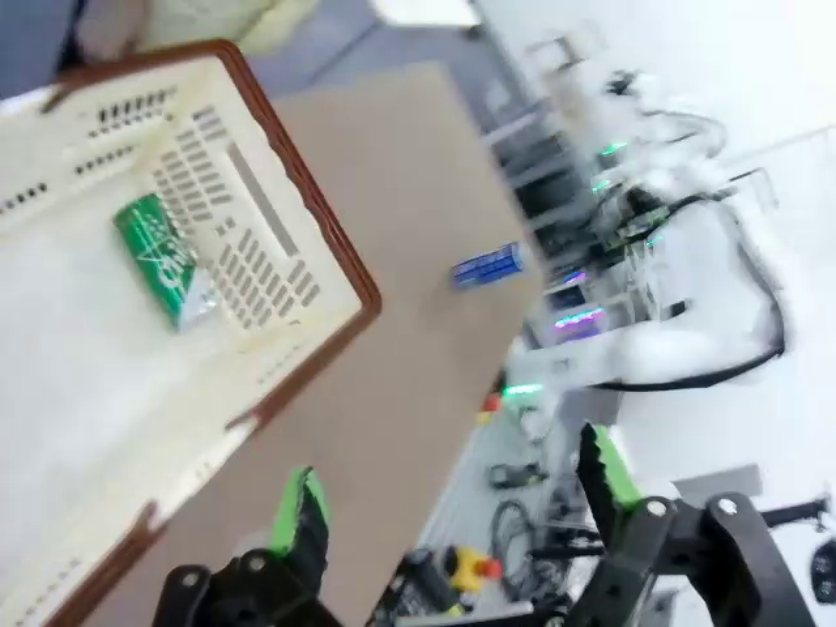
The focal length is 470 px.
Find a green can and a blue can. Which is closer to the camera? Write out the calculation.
Green can: at (178, 281), depth ≈ 38.8 cm
Blue can: at (486, 268), depth ≈ 79.4 cm
Depths: 38.8 < 79.4
Answer: green can
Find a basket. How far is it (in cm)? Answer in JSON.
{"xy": [126, 410], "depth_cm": 36.2}
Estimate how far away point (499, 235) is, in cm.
100.8
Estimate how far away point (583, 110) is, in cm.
277.6
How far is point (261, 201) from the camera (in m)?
0.354
